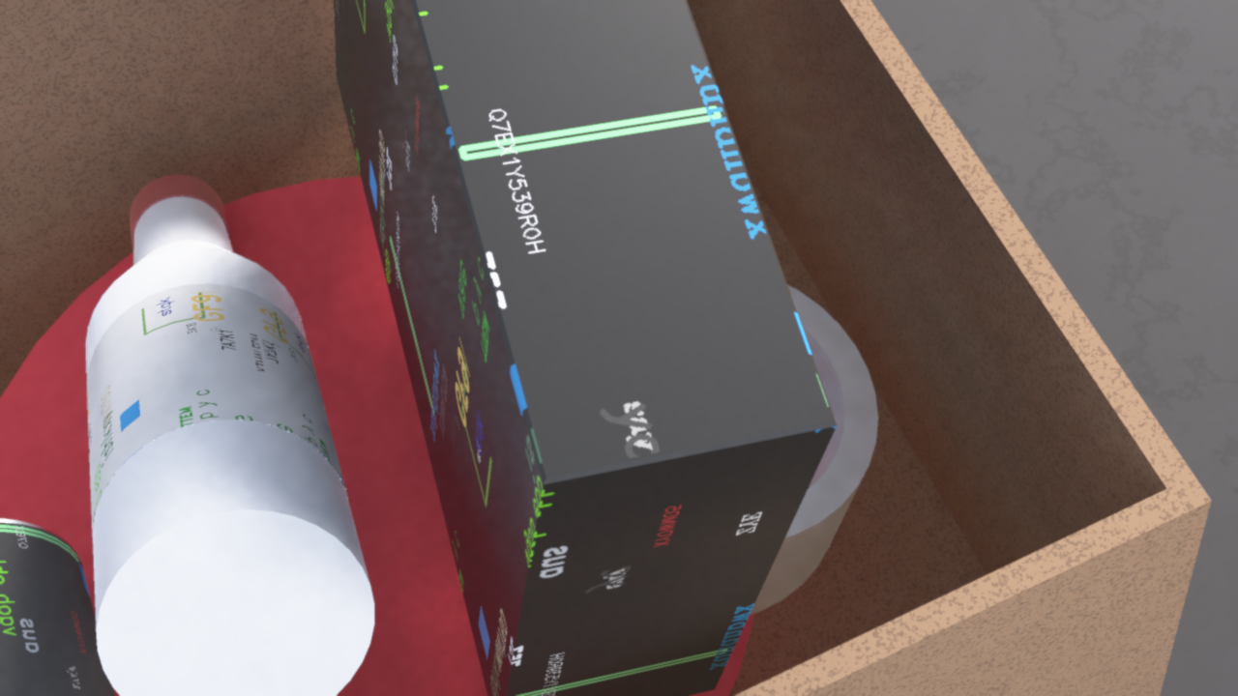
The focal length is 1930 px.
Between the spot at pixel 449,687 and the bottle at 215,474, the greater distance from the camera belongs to the spot at pixel 449,687.
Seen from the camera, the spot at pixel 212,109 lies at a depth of 0.631 m.
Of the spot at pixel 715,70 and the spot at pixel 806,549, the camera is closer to the spot at pixel 806,549.
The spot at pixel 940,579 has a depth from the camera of 0.658 m.
